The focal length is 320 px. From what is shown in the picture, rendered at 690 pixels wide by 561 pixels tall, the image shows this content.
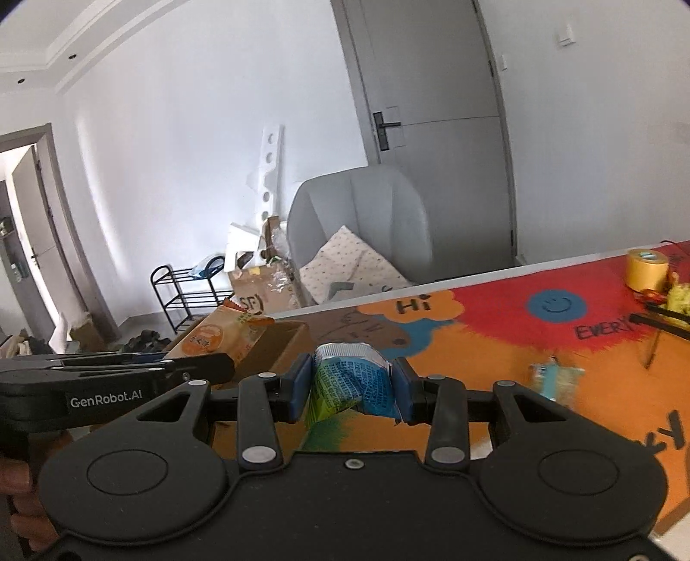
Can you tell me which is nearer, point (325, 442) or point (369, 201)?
point (325, 442)

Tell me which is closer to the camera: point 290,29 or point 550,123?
point 550,123

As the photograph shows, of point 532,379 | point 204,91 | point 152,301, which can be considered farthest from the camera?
point 152,301

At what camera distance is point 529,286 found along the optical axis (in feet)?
1.520

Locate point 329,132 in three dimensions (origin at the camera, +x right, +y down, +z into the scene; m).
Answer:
(-0.148, -0.883, 1.726)

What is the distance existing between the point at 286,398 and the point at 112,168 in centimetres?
267.5

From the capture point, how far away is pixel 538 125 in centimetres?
124.6

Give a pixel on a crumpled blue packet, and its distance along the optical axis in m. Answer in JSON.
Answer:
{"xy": [354, 389], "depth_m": 0.117}

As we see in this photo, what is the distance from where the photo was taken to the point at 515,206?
181.2 centimetres

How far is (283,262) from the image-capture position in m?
1.755

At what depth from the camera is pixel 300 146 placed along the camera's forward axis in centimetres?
176.4

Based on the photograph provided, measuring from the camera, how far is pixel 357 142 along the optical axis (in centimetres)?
174.9

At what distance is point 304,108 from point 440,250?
1216mm

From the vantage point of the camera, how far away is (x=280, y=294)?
182.9 cm

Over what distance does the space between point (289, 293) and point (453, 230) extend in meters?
1.066

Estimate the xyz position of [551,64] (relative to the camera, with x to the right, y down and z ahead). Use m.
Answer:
(0.821, -0.922, 0.919)

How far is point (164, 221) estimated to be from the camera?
6.543 feet

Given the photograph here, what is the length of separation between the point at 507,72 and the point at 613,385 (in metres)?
1.789
